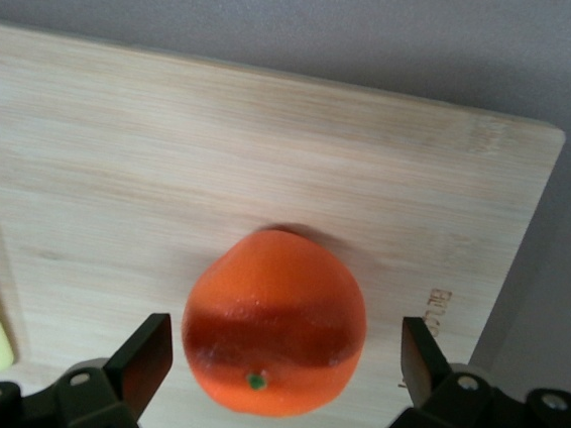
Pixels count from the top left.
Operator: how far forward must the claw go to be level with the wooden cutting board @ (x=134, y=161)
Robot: 0.7 inches
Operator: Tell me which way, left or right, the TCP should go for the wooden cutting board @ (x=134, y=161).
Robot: left
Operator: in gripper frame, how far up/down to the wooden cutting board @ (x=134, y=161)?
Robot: up 2.9 inches
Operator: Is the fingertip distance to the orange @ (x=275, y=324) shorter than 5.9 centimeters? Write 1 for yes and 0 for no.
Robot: 1
